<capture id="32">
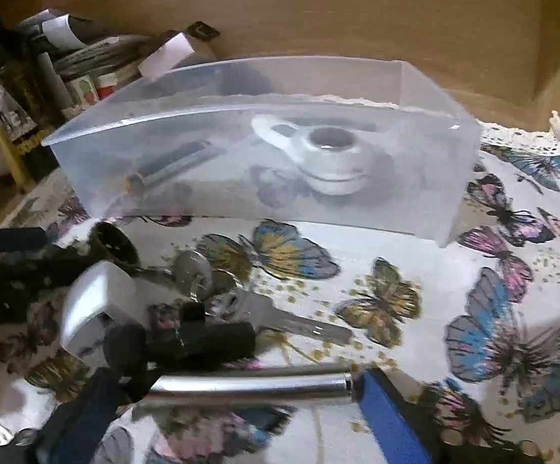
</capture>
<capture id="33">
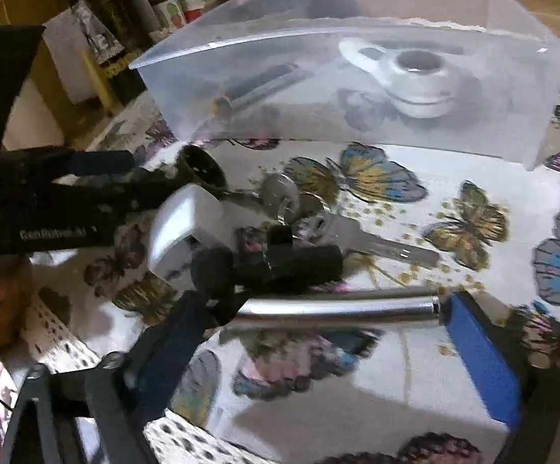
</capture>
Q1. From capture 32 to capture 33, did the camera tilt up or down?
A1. down

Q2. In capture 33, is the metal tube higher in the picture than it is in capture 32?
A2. yes

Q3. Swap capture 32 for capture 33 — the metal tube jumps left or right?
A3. right

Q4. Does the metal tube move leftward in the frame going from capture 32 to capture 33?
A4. no

